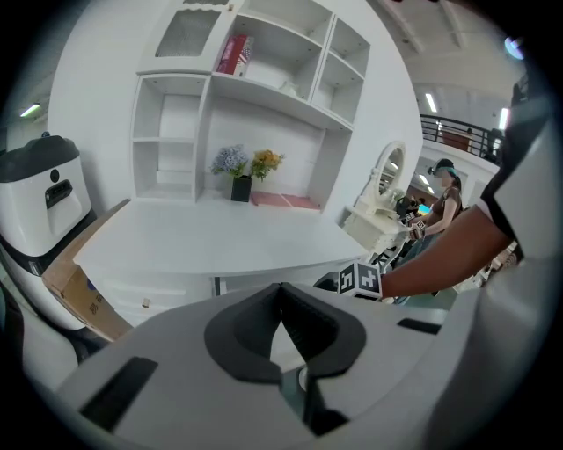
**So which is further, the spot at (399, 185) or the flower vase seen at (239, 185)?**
the spot at (399, 185)

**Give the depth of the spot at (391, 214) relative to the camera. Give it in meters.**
1.343 meters

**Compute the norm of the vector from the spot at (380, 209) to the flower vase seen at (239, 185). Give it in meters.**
1.513 meters

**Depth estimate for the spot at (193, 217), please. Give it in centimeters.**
42.5 centimeters

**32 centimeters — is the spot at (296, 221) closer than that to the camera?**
no

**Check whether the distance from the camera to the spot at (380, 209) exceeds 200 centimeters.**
no

